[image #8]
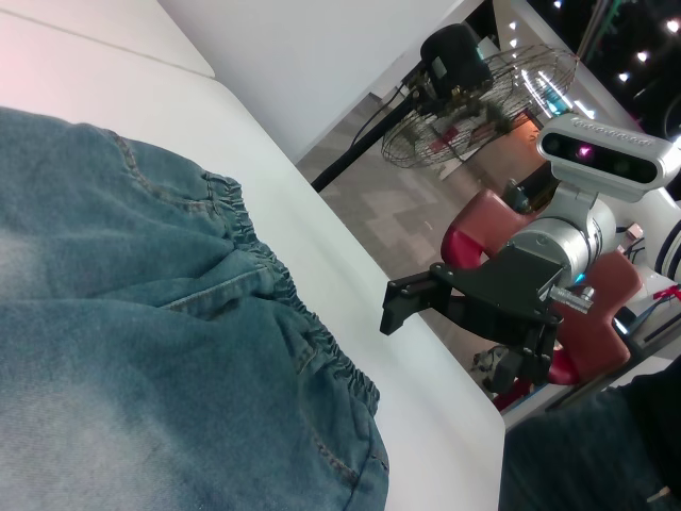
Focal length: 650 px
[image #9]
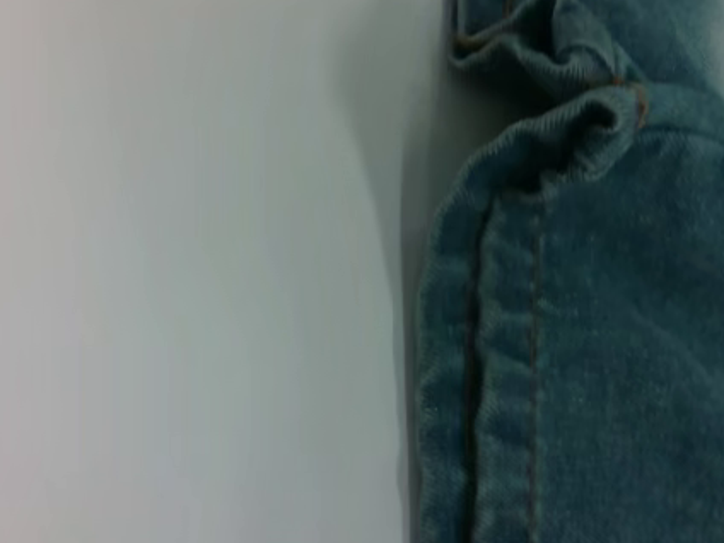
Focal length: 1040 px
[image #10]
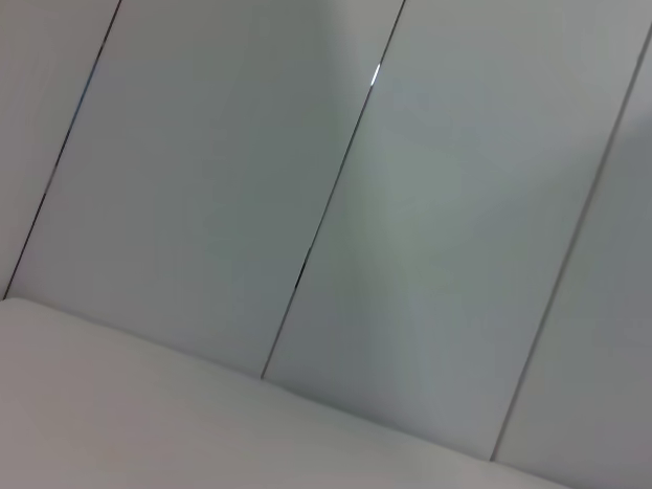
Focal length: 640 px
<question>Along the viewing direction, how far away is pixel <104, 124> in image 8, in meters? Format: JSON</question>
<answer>{"estimate_m": 0.518}</answer>
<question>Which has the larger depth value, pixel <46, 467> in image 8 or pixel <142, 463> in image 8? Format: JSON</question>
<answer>{"estimate": "pixel <142, 463> in image 8"}</answer>
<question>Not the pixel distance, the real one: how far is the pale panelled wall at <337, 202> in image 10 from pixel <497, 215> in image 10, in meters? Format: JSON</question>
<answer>{"estimate_m": 0.257}</answer>
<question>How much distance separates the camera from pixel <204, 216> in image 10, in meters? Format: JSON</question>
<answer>{"estimate_m": 0.969}</answer>
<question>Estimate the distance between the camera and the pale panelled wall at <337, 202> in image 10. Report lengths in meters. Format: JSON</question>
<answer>{"estimate_m": 0.994}</answer>
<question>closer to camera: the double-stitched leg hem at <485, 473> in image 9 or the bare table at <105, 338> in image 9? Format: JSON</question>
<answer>{"estimate": "bare table"}</answer>
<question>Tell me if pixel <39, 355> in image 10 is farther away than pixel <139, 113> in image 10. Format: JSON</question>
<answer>{"estimate": false}</answer>
